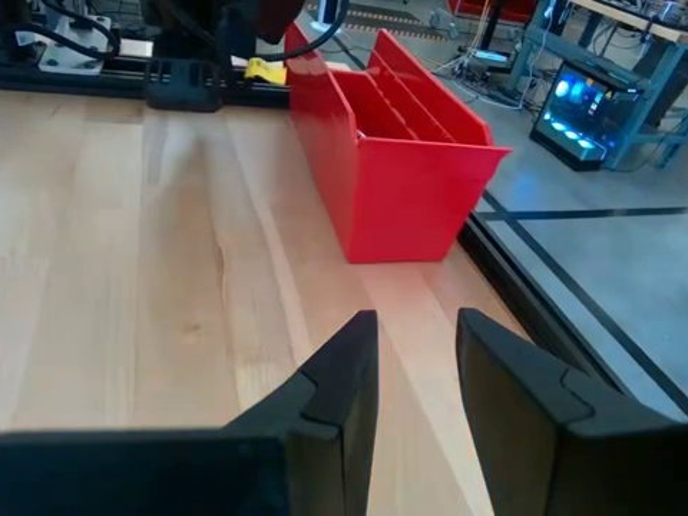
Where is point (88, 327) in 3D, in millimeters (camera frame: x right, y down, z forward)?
(-137, 37, 256)

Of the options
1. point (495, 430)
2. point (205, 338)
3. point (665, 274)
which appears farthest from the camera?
point (665, 274)

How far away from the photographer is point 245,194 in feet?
1.258

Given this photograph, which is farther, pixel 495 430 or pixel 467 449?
pixel 467 449

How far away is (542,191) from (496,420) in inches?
96.43

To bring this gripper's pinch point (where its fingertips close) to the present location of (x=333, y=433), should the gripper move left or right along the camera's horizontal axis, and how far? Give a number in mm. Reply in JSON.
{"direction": "left", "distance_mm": 19}

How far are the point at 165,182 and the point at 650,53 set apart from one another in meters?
2.955

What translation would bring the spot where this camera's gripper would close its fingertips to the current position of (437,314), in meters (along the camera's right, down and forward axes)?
(0.047, 0.020, 0.205)

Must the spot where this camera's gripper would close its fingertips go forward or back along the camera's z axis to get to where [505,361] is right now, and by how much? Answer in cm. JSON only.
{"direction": "back", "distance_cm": 3.3}

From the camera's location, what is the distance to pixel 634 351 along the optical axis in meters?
1.482

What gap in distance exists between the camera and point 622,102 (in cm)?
241.3

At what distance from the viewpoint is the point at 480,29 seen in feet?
11.734

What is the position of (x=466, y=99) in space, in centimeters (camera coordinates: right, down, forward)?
(85.1, -109.6, 315.0)

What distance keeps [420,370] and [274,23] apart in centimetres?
25.1

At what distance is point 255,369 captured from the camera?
0.255 metres

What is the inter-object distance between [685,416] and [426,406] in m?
1.480

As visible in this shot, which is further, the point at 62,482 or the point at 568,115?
the point at 568,115

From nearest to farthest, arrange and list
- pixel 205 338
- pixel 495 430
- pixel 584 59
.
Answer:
pixel 495 430 < pixel 205 338 < pixel 584 59

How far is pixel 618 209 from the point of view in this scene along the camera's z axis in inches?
90.13

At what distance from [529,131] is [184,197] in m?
3.009

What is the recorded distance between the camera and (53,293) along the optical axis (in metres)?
0.270

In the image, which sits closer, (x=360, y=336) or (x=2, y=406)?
(x=360, y=336)

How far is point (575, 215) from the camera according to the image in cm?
216.2

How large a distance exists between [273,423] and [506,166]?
2.594 metres

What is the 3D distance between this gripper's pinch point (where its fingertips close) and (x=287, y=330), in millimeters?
181

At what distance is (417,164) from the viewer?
0.930 ft

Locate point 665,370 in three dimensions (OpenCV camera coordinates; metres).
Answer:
(1.059, 0.370, 1.443)
